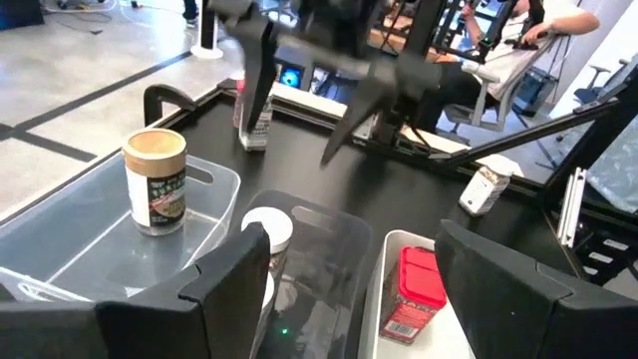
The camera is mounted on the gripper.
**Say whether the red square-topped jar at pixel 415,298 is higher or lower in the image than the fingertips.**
In the image, the red square-topped jar at pixel 415,298 appears lower than the fingertips.

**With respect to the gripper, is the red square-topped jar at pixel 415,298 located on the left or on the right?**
That's right.

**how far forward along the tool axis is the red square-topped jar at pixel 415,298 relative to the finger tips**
Around 16.1 cm to go.

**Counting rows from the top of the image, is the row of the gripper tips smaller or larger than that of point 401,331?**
The row number is smaller for the gripper tips.

